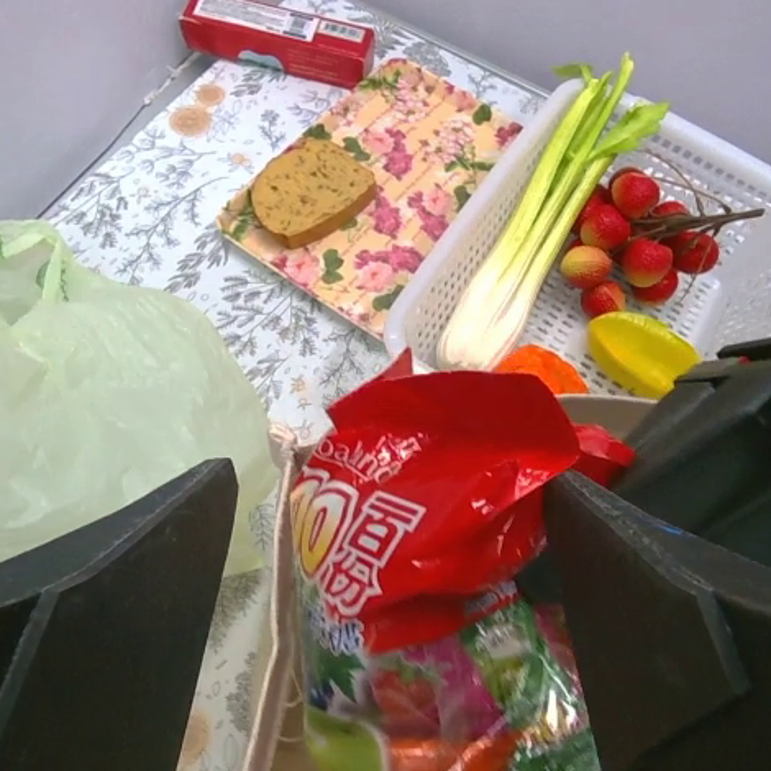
### To get the pale green plastic bag at (x=50, y=389) out of the picture by the longest sideways route, do I slide it right or left?
Right.

### Which way must the camera pan, right or left, for the pale green plastic bag at (x=50, y=389) to arrive at the middle of the frame?
Left.

